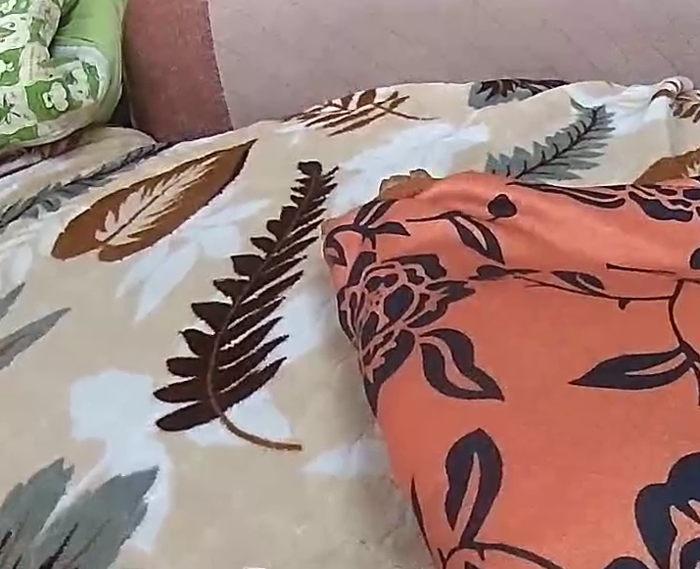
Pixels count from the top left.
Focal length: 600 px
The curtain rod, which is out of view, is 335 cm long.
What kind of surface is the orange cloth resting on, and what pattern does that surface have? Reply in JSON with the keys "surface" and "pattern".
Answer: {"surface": "blanket", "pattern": "leaves"}
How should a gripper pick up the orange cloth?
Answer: Pinch a fold and lift gently
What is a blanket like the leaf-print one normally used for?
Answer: It is normally used to cover a bed or keep someone warm.
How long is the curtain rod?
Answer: 335 cm
From where this photo was taken, how far away is the folded orange floral cloth near 675,431? Answer in inches. Return JSON.
Answer: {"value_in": 4.8}
